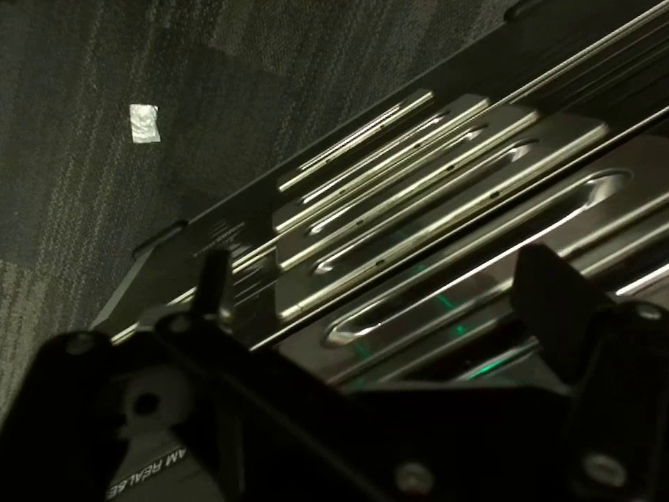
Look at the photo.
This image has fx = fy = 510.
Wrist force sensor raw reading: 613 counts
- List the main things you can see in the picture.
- Gripper, ridged metal panel, carpet, small pale scrap
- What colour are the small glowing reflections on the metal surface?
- The small glowing reflections are green.
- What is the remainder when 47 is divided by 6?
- The remainder is 5
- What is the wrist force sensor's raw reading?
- The wrist force sensor's raw reading is 613 counts.
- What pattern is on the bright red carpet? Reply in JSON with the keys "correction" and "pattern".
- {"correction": "The carpet is dark grey, not bright red", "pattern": "fine streaks"}
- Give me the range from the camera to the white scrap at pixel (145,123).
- 92.2 centimetres.
